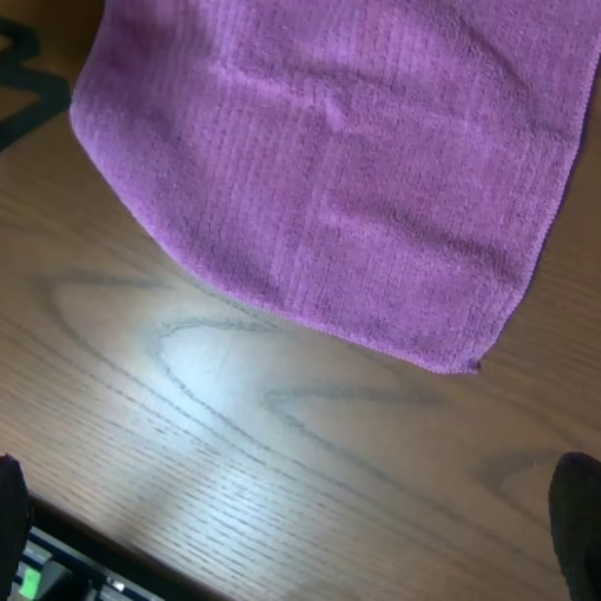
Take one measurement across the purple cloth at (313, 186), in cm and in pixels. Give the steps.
Real size ≈ 27.9 cm
Edge pixels: (112, 186), (565, 186)
Apparent size = 565 - 112 = 453 px
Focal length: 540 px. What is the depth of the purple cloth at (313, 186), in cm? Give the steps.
Depth = focal length * real size / apparent size = 540 * 27.9 / 453 = 33.3 cm
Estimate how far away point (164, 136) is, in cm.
35.8
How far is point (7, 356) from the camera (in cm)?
41.7
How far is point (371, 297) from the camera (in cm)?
33.5
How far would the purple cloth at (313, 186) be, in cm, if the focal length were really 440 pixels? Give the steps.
Depth = focal length * real size / apparent size = 440 * 27.9 / 453 = 27.1 cm
